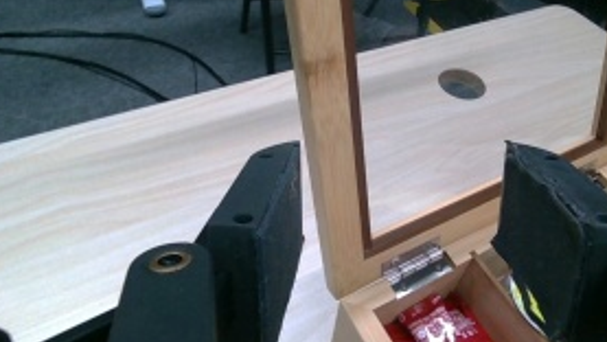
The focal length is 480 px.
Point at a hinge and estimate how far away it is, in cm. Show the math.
Pixel: (424, 261)
Opposite edges: (389, 282), (444, 254)
Size in the image = √((444 − 389)² + (282 − 254)²) = 62 px
Physical size ≈ 3.5 cm
Distance from the camera = focal length × physical size ÷ size in the image = 480 × 3.5 ÷ 62 = 27.1 cm
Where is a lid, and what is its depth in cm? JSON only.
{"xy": [491, 16], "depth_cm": 23.4}
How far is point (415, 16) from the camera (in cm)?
20.7
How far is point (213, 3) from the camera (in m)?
1.680
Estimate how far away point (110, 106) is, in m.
1.280
